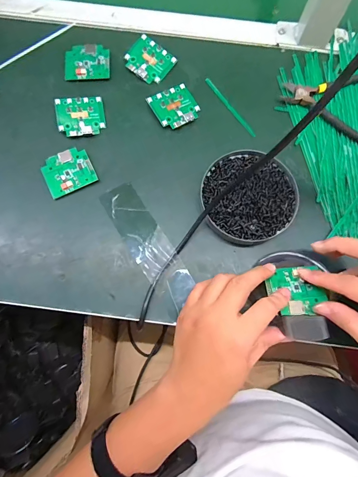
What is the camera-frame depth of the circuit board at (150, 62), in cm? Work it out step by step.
Opposite edges: (130, 47), (166, 75)
Actual size across the line of sight ≈ 6.3 cm
Apparent size = √((166 - 130)² + (75 - 47)²) = 46 px
Focal length ≈ 300 px
Distance from the camera = focal length · actual size / apparent size = 300 · 6.3 / 46 = 41.1 cm
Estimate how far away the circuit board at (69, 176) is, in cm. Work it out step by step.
Opposite edges: (45, 182), (90, 161)
Actual size across the line of sight ≈ 6.2 cm
Apparent size = √((90 - 45)² + (182 - 161)²) = 50 px
Distance from the camera = focal length · actual size / apparent size = 300 · 6.2 / 50 = 37.2 cm
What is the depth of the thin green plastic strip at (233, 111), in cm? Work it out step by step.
Opposite edges: (205, 78), (255, 136)
Actual size across the line of sight ≈ 10.1 cm
Apparent size = √((255 - 205)² + (136 - 78)²) = 77 px
Distance from the camera = focal length · actual size / apparent size = 300 · 10.1 / 77 = 39.4 cm
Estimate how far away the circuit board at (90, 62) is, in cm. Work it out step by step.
Opposite edges: (64, 62), (110, 62)
Actual size across the line of sight ≈ 6.3 cm
Apparent size = 110 - 64 = 46 px
Distance from the camera = focal length · actual size / apparent size = 300 · 6.3 / 46 = 41.1 cm
